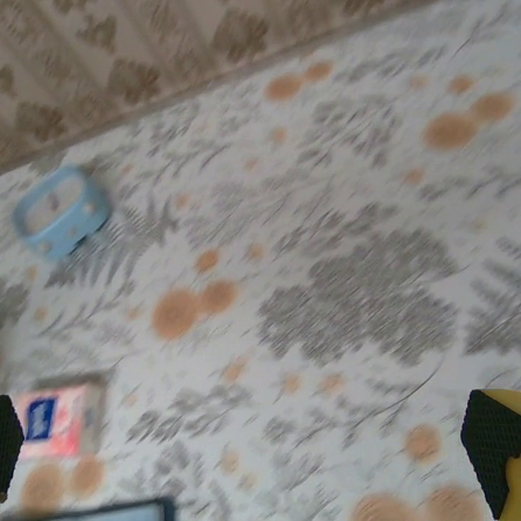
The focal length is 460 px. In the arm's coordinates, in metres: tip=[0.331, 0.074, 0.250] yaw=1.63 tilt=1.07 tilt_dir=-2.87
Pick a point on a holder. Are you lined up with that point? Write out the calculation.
Holder: pixel (68, 227)
Going straight down, the gripper lands at: (383, 498)
Error right in the image ≈ -0.250 m
Error up in the image ≈ 0.239 m
Image right, in the arm's axes = (cos(yaw), sin(yaw)) = (cos(1.63), sin(1.63)) = (-0.059, 0.998)
Image up, in the arm's axes = (-sin(yaw), cos(yaw)) = (-0.998, -0.059)
Move = error right × image right + error up × image up = -0.250 × (-0.059, 0.998) + 0.239 × (-0.998, -0.059) = (-0.224, -0.264) m
Target = tip + move = (0.331, 0.074) + (-0.224, -0.264) = (0.107, -0.190) m
Length of the move = √((-0.224)² + (-0.264)²) = 0.346 m
Lined up (within 0.02 m)? 0.346 ≥ 0.02, so no
